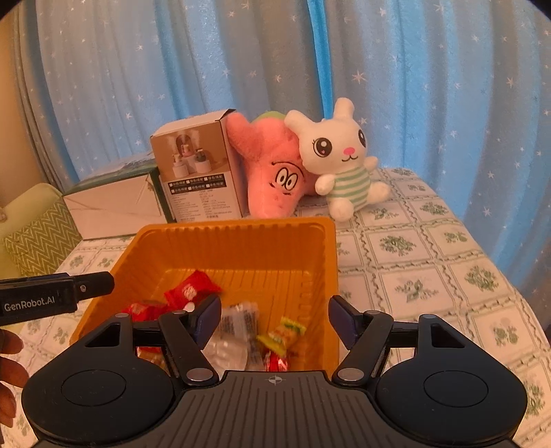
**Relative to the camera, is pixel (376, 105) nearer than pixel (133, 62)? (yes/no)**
Yes

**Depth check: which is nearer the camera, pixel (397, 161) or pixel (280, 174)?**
Pixel (280, 174)

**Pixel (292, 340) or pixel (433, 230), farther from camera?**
Pixel (433, 230)

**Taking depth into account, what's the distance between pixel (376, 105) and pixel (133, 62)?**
Around 72.4 centimetres

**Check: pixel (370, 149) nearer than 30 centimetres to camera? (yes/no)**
No

